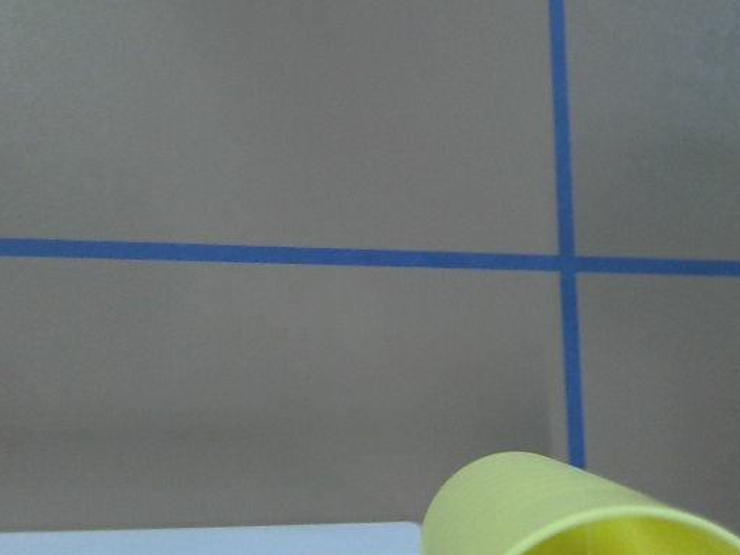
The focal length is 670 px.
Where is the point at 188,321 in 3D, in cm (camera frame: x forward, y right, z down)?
(37.0, -10.0, 2.5)

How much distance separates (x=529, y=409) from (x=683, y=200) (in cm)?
16.3

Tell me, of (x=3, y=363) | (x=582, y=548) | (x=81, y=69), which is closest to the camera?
(x=582, y=548)

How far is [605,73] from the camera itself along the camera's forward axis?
1.359ft

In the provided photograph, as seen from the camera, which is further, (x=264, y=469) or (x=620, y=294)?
(x=620, y=294)

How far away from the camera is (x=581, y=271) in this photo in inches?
15.62

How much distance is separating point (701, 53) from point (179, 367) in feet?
1.231

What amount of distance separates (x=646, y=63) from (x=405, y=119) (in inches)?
6.32

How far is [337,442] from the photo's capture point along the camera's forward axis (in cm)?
37.0

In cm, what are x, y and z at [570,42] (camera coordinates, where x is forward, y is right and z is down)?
(41.4, 12.5, -14.7)

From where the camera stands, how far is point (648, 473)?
1.266ft

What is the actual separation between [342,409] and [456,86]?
20.3 cm

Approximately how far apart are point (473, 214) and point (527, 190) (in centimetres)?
3.7

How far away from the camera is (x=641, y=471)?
1.264ft

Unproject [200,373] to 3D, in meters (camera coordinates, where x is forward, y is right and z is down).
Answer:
(0.367, -0.093, 0.053)

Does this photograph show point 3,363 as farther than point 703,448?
No

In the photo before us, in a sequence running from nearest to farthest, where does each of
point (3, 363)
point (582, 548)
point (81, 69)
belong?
point (582, 548)
point (3, 363)
point (81, 69)

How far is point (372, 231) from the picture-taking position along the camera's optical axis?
38.7cm

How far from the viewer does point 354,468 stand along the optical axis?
369 millimetres

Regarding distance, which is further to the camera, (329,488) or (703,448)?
(703,448)

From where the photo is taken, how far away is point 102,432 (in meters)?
0.358

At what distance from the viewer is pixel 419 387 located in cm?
37.8

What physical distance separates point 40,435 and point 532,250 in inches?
11.45
